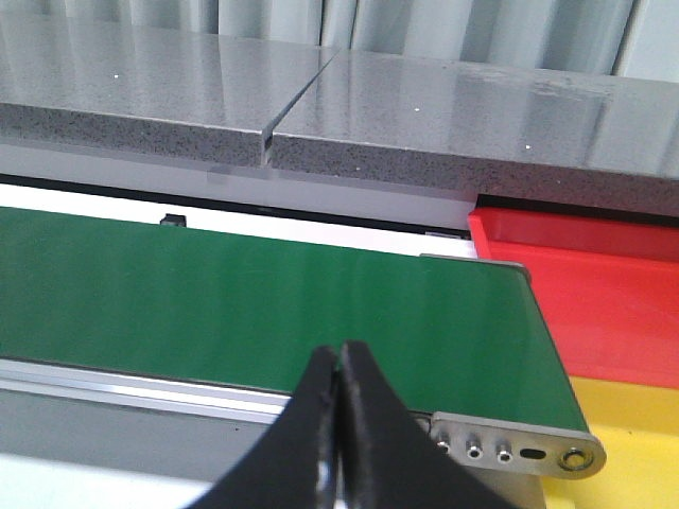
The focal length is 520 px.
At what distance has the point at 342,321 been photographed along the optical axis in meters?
0.30

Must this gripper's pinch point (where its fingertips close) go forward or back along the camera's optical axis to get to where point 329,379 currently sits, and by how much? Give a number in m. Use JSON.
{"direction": "back", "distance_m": 0.022}

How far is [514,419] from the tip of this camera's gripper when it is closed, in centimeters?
15.9

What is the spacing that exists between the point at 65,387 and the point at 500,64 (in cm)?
107.7

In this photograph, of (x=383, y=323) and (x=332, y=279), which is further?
(x=332, y=279)

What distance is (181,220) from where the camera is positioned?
0.53 metres

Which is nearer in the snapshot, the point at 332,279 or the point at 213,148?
the point at 332,279

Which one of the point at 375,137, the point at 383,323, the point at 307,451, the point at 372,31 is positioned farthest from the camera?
the point at 372,31

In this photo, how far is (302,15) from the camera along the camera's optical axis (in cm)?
107.1

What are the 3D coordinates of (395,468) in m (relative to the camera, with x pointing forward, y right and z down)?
(0.069, 0.007, 0.030)

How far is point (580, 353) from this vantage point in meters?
0.40

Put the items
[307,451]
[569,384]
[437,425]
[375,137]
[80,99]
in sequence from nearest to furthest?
[307,451] → [437,425] → [569,384] → [375,137] → [80,99]

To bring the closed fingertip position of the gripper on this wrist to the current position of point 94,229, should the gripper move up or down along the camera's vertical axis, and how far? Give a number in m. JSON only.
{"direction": "up", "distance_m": 0.042}

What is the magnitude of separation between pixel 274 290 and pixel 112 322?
0.306ft

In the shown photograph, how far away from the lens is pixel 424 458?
0.07 metres

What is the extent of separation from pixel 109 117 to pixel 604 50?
3.120 feet

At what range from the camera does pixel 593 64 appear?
3.501ft

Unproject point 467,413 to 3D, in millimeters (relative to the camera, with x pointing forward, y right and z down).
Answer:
(247, 59, 81)

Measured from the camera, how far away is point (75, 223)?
382 mm

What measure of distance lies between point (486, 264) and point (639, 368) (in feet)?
0.46

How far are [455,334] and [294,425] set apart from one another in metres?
0.23

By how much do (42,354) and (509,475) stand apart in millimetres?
239

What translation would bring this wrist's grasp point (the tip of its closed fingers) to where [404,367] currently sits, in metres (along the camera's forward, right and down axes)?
(0.155, 0.032, 0.033)

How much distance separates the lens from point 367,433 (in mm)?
79

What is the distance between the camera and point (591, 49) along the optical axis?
41.80 inches

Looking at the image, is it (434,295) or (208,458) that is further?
(434,295)

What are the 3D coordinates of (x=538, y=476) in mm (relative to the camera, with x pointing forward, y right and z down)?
(259, 97, 115)
